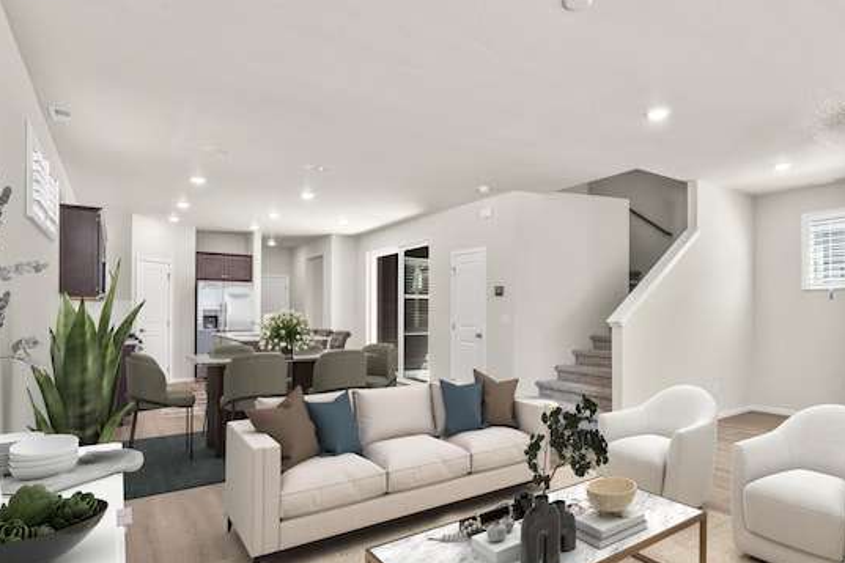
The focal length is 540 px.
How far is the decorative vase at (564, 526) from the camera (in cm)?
215.4
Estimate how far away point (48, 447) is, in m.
1.681
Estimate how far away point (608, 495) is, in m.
2.344
